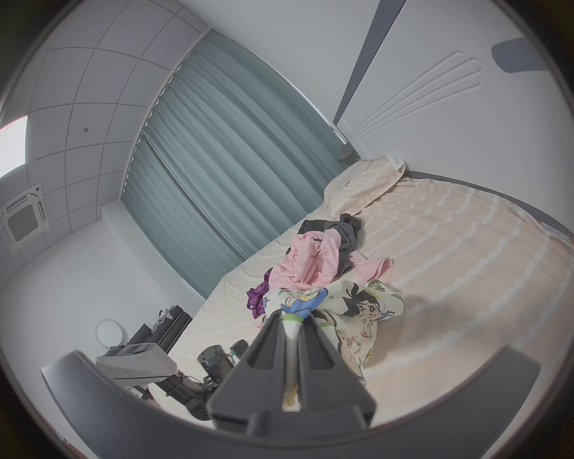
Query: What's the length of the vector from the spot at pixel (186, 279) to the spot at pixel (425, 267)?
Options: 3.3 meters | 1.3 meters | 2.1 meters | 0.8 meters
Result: 3.3 meters
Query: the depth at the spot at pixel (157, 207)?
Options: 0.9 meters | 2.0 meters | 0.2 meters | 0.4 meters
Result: 2.0 meters
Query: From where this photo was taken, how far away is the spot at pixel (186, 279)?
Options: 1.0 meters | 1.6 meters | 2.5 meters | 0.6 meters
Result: 2.5 meters
